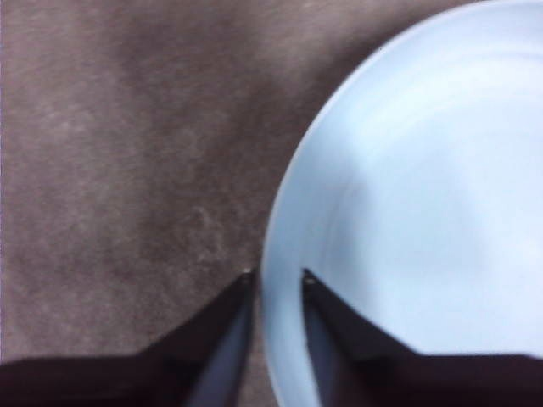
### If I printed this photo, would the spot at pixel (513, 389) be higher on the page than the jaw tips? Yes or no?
No.

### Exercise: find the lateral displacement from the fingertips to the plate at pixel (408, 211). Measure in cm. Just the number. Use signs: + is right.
+5.4

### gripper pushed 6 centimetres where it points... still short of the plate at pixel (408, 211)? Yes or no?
No.

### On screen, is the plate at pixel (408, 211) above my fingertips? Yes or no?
Yes.

